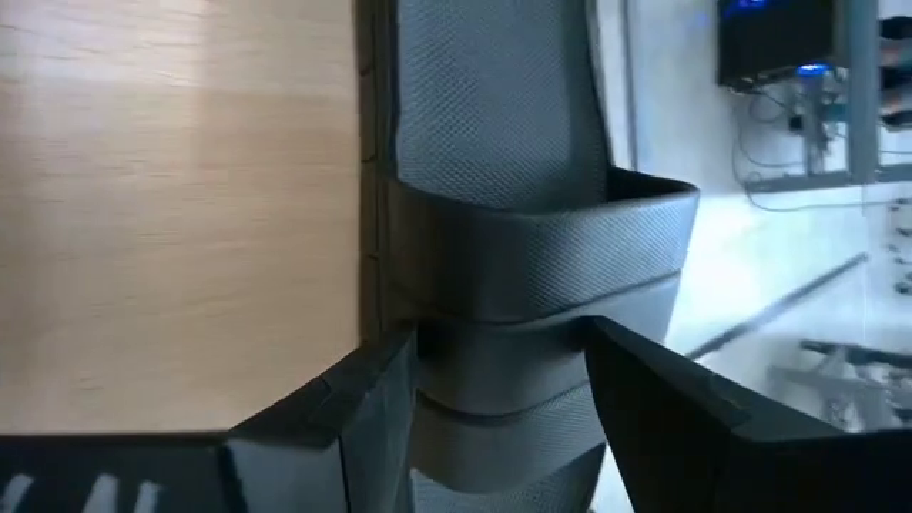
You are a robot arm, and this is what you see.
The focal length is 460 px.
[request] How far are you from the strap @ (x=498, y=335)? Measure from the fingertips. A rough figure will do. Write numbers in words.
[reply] Sixteen millimetres.
